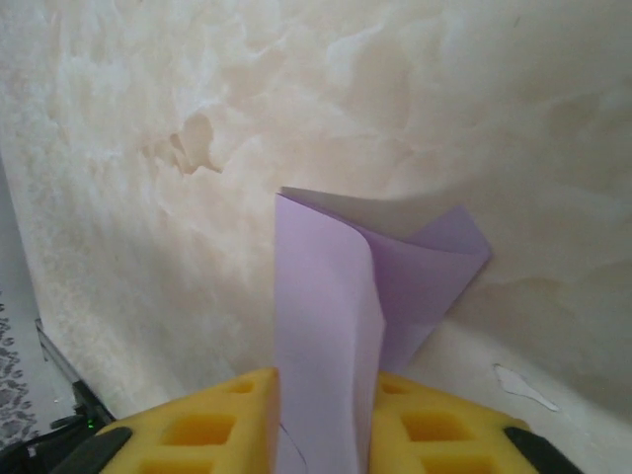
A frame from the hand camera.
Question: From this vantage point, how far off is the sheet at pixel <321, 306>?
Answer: As far as I can tell, the sheet at pixel <321, 306> is 14.5 cm from the camera.

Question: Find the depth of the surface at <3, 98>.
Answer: Seen from the camera, the surface at <3, 98> lies at a depth of 43.8 cm.

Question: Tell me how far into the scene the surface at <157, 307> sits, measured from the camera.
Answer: Relative to the camera, the surface at <157, 307> sits at a depth of 25.9 cm.

